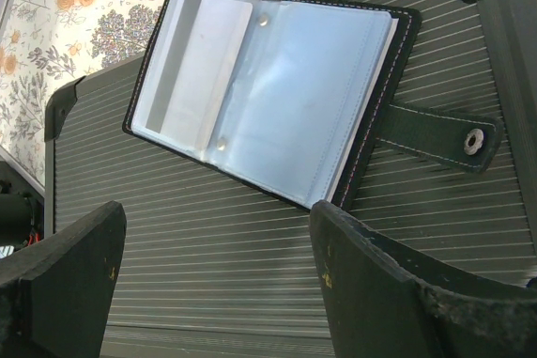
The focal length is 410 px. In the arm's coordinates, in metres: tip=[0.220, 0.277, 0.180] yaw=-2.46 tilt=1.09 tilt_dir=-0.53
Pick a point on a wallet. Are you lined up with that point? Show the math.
Wallet: pixel (271, 70)
Going straight down, the gripper lands at: (289, 207)
Error right in the image ≈ -0.007 m
Error up in the image ≈ 0.072 m
Image right, in the arm's axes = (cos(yaw), sin(yaw)) = (cos(-2.46), sin(-2.46)) = (-0.777, -0.630)
Image up, in the arm's axes = (-sin(yaw), cos(yaw)) = (0.630, -0.777)
Move = error right · image right + error up · image up = -0.007 · (-0.777, -0.630) + 0.072 · (0.630, -0.777) = (0.051, -0.052) m
Target = tip + move = (0.220, 0.277) + (0.051, -0.052) = (0.271, 0.225) m
Distance to move = √(0.051² + (-0.052)²) = 0.073 m
Lined up (within 0.02 m)? 0.073 ≥ 0.02, so no
